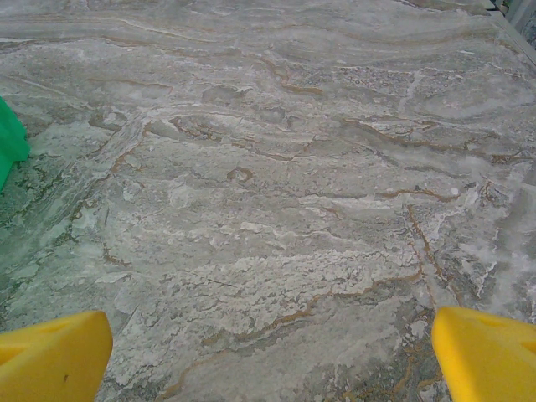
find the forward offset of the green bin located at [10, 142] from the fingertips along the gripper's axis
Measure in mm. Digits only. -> 117
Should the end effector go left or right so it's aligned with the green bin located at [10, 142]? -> left
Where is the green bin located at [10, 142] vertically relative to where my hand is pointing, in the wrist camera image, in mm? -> up by 22
